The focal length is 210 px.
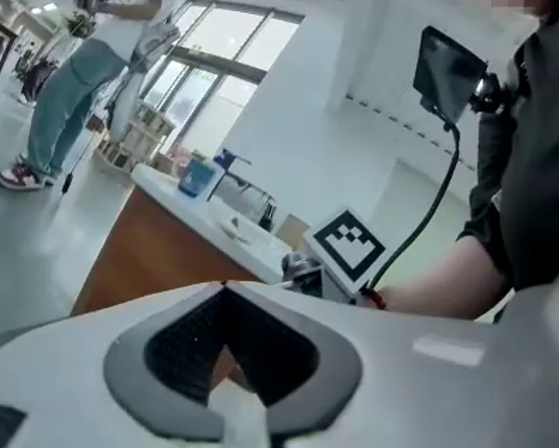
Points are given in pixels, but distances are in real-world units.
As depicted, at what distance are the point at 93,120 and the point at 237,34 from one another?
3667 mm

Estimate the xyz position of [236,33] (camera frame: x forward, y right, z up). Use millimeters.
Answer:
(3373, -696, 4065)

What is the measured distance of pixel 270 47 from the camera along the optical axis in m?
3.335

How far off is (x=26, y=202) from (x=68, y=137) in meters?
0.492

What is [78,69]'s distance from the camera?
52.3cm

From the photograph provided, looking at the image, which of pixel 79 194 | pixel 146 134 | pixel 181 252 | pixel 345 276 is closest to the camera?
pixel 345 276

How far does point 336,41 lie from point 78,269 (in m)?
4.487

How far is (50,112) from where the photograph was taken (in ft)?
1.664

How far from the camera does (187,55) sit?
10.996 ft

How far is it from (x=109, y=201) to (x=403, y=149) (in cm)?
366.5

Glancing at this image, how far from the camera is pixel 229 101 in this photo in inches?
133.48

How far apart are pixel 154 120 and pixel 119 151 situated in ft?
1.975

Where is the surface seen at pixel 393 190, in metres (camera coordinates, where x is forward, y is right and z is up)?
(3.113, 1.694, 0.440)

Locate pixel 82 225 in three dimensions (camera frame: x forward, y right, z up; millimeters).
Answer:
(773, -953, -57)

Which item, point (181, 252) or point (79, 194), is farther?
point (79, 194)

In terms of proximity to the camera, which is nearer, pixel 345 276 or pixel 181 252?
pixel 345 276

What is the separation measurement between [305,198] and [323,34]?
9.848 feet

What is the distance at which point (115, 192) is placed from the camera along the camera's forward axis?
4.647ft

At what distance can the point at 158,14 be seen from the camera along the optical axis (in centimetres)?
66.1

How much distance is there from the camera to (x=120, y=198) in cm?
142.6

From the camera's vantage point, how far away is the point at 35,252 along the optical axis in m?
0.437

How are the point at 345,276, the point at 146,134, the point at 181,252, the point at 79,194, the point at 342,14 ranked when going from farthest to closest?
the point at 342,14 > the point at 146,134 > the point at 79,194 > the point at 181,252 > the point at 345,276

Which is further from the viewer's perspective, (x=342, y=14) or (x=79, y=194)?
(x=342, y=14)
